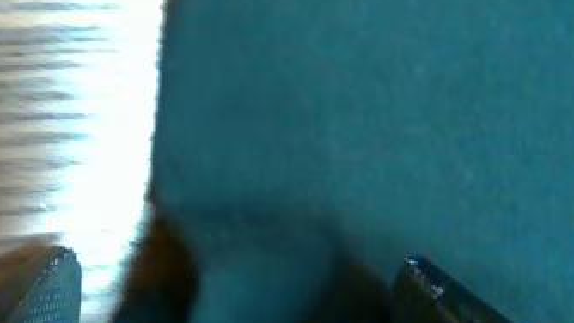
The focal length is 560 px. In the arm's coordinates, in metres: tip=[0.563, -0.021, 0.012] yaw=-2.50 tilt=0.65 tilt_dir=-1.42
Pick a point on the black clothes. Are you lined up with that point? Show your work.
Black clothes: pixel (445, 79)
Going straight down, the gripper lands at: (216, 264)
Offset right in the picture ~ 0.057 m
Offset up in the picture ~ 0.038 m
Picture right, in the arm's axes = (cos(yaw), sin(yaw)) = (cos(-2.50), sin(-2.50)) = (-0.801, -0.598)
Picture up, in the arm's axes = (-sin(yaw), cos(yaw)) = (0.598, -0.801)
Move = offset right * picture right + offset up * picture up = 0.057 * (-0.801, -0.598) + 0.038 * (0.598, -0.801) = (-0.023, -0.065) m
Goal = tip + move = (0.563, -0.021) + (-0.023, -0.065) = (0.540, -0.086) m
Length of the move = sqrt((-0.023)**2 + (-0.065)**2) = 0.069 m
Lined up (within 0.02 m)? 0.069 >= 0.02, so no
